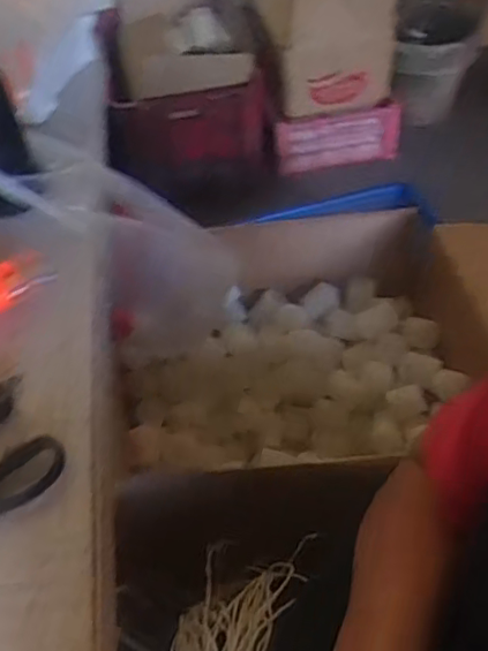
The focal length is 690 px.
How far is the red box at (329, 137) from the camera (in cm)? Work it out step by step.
Edges: (274, 147), (400, 127)
True span ≈ 31.8 cm
Span in the image = sqrt((400 - 274)^2 + (147 - 127)^2) = 128 px
Depth = focal length * true span / span in the image = 690 * 31.8 / 128 = 171.4 cm
